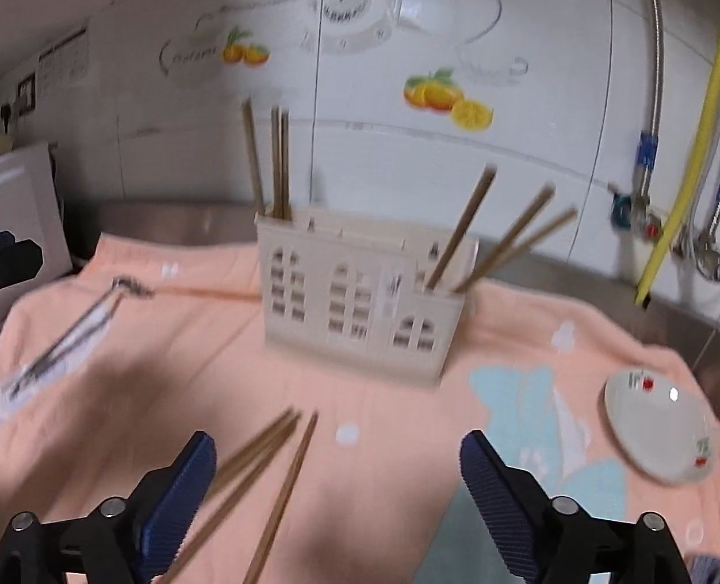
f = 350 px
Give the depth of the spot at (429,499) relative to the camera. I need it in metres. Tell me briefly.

The spot at (429,499) has a depth from the camera of 0.232 m.

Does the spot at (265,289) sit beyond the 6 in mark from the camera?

Yes

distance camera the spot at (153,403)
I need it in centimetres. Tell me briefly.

The spot at (153,403) appears at a camera distance of 27.6 cm.

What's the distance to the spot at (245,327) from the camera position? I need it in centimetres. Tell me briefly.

The range from the camera to the spot at (245,327) is 39.1 cm.

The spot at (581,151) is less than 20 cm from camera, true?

No

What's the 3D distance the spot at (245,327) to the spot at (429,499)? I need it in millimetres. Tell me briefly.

As the crow flies, the spot at (245,327) to the spot at (429,499) is 272 mm.

